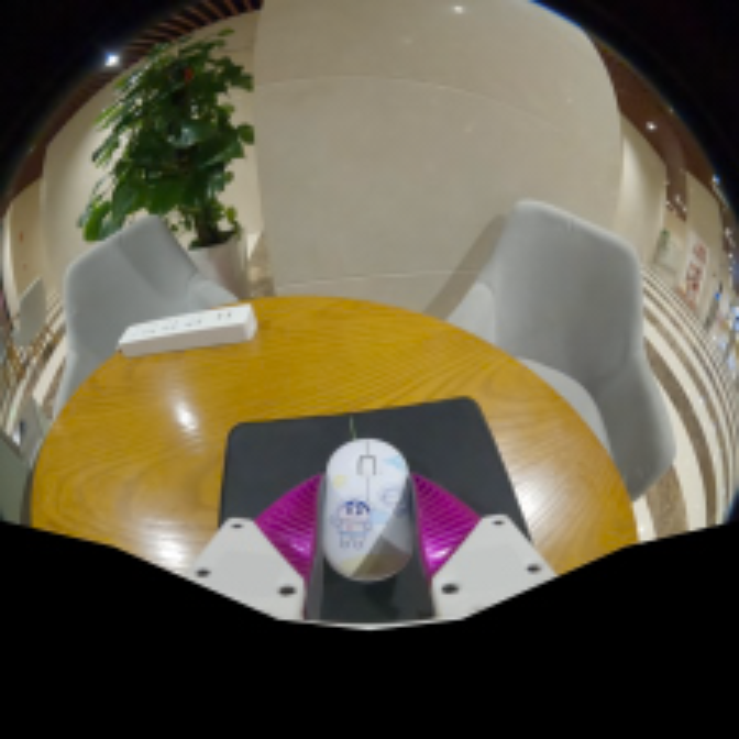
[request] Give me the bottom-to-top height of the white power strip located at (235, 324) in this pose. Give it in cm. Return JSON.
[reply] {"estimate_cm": 3.1}
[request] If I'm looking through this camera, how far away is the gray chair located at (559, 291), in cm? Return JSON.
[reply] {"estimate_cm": 68.2}
